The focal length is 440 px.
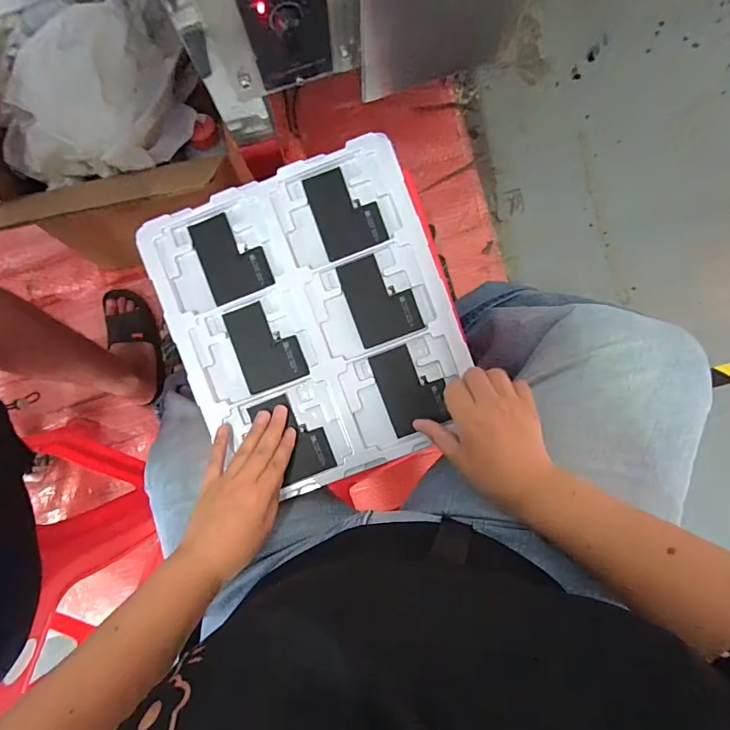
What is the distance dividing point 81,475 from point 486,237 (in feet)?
3.470

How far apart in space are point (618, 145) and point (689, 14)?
0.310m

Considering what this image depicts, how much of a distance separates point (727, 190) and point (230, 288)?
3.513ft

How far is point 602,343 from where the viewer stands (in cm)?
44.5

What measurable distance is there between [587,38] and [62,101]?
102.1 cm

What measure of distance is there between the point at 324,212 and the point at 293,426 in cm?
22.6

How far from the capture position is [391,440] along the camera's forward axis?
1.480 ft

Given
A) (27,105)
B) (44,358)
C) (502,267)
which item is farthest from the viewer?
(502,267)

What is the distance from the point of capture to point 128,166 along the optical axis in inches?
26.39

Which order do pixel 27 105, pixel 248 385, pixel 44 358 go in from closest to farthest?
pixel 248 385
pixel 27 105
pixel 44 358

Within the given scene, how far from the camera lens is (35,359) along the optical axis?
0.699m

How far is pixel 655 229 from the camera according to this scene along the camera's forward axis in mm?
980

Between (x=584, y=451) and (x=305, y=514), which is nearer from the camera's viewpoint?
(x=584, y=451)

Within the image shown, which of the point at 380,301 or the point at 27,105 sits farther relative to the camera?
the point at 27,105

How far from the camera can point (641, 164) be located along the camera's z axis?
3.245 feet

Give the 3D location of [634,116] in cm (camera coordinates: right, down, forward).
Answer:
(56.5, -51.6, 100.6)

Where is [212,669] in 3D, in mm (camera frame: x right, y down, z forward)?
(-67, 133, 174)

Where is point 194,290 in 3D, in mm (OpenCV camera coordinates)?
(-182, -77, 465)

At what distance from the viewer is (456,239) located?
3.172 ft

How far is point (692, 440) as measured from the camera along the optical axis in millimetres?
407

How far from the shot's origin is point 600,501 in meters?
0.321

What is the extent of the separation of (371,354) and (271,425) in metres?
0.127

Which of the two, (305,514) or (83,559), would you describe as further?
(83,559)
